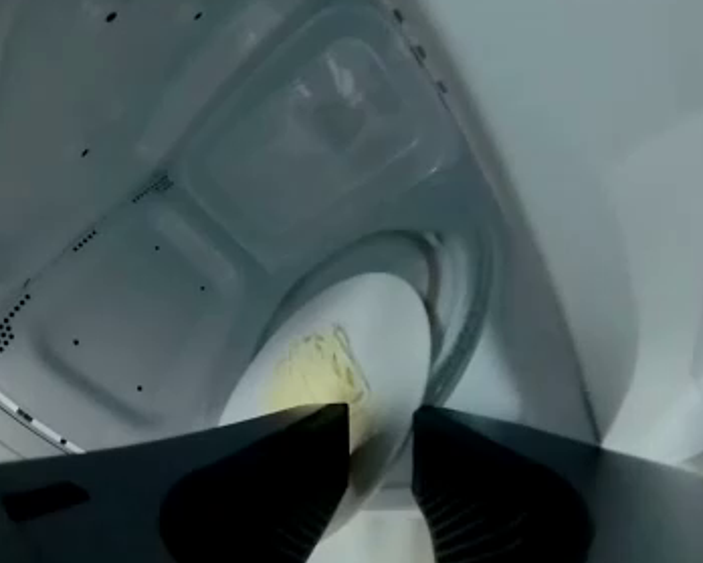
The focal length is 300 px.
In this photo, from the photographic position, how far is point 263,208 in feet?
1.16

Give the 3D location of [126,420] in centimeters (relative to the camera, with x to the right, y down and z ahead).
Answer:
(-19.5, 12.1, 22.5)

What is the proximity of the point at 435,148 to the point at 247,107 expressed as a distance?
188 millimetres

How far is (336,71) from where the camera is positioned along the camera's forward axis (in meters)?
0.23

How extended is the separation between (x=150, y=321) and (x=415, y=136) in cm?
31.3

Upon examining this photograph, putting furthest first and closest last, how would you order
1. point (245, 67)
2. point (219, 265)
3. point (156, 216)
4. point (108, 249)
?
point (219, 265), point (156, 216), point (108, 249), point (245, 67)

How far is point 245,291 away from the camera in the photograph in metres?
0.39

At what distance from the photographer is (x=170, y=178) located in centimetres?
33.3

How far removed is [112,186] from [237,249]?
0.577ft

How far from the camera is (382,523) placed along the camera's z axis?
16.3cm

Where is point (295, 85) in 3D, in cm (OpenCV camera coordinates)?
(-5.4, -17.9, 25.0)

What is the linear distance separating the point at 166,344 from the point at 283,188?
0.21 metres

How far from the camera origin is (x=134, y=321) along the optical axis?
27.0cm

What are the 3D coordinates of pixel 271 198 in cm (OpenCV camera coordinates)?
(-9.3, -9.4, 34.3)

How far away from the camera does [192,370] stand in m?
0.30

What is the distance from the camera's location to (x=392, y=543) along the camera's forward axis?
151 mm

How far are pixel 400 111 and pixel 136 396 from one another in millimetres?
348

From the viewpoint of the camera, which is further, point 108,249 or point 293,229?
point 293,229

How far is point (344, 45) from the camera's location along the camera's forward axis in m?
0.22

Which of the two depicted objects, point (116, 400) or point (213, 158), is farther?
point (213, 158)

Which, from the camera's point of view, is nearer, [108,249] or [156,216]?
[108,249]

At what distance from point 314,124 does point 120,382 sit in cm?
29.7

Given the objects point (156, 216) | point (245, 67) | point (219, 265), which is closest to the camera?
point (245, 67)
